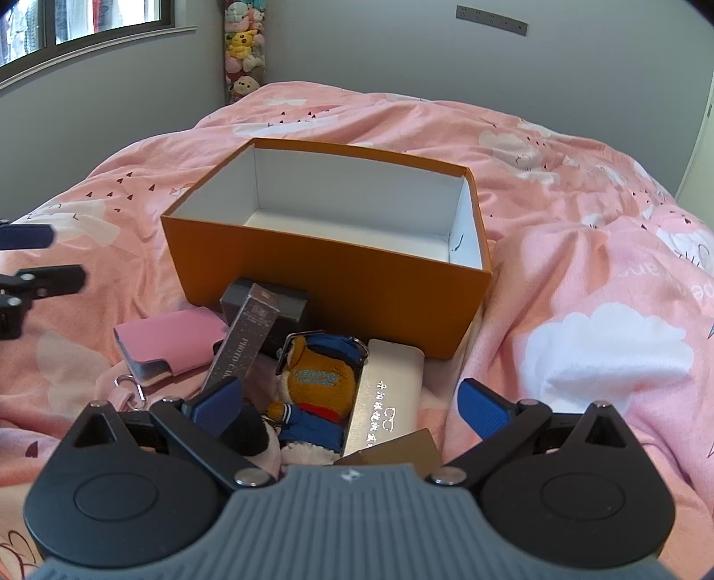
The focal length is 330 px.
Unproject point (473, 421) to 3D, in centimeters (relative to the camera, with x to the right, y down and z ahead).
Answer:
(4.6, 4.5, 11.5)

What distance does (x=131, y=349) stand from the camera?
0.230 metres

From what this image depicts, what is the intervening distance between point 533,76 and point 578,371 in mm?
2083

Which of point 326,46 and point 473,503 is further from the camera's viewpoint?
point 326,46

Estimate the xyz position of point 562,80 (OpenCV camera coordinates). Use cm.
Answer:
(126.7, -132.5, 137.2)

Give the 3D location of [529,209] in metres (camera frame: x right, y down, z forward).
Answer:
(0.327, -0.167, 0.534)

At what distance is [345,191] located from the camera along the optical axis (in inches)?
17.60

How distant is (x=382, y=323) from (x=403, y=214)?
8.42 inches

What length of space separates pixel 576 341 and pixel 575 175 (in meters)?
0.769

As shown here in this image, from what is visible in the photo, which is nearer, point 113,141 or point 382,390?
point 382,390

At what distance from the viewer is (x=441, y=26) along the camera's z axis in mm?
1401

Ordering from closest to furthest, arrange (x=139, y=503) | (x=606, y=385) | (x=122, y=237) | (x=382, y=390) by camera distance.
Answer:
(x=139, y=503), (x=606, y=385), (x=382, y=390), (x=122, y=237)

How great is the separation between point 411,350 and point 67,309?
1.149 ft

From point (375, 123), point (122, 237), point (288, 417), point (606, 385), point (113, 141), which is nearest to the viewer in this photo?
point (606, 385)

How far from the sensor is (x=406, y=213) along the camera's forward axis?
0.452 m

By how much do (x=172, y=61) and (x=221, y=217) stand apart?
1716 millimetres

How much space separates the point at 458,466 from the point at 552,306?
0.270 meters

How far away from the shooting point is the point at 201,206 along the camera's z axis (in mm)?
337

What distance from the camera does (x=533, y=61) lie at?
1366 millimetres

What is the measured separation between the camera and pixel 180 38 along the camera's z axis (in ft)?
4.108

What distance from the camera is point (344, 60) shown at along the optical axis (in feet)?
5.606

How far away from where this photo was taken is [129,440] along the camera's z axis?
0.060 meters

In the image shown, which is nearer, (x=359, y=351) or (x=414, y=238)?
(x=359, y=351)
